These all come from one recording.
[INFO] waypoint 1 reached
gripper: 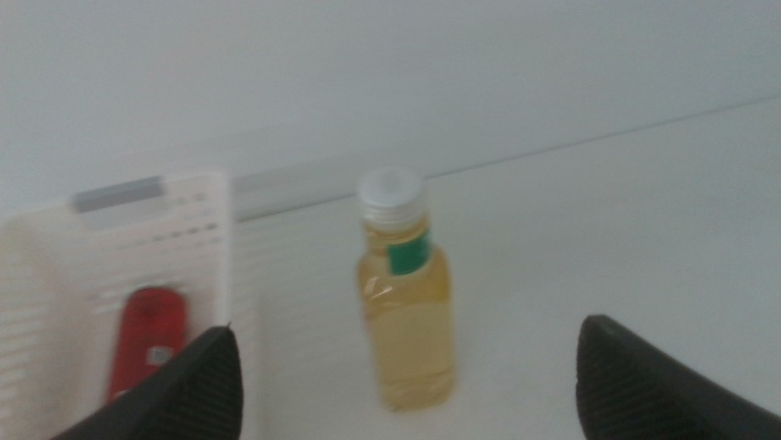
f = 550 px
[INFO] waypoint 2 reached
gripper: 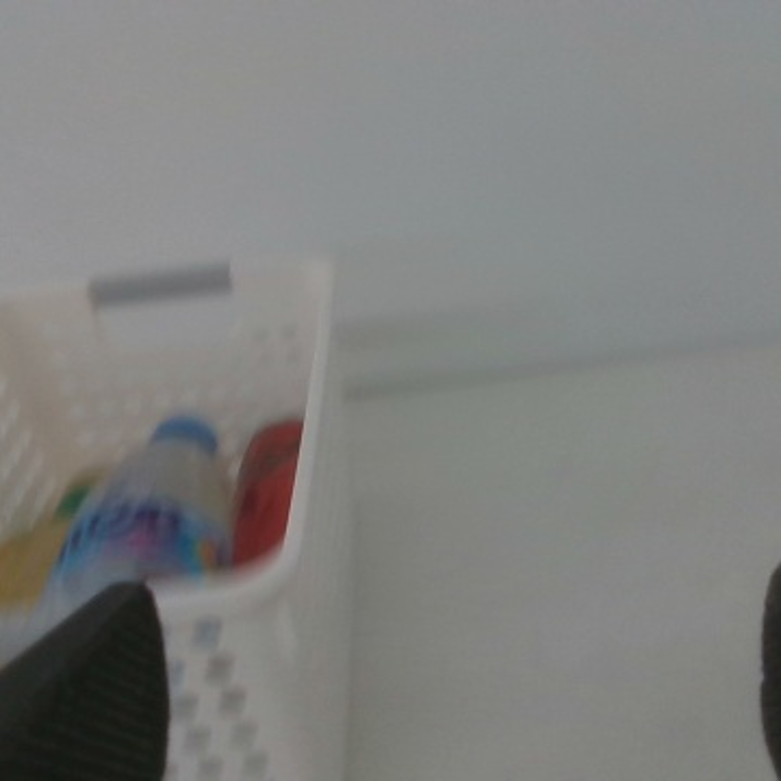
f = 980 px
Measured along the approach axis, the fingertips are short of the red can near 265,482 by 30.2cm.
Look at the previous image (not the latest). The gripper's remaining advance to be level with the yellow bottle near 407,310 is 19.9cm.
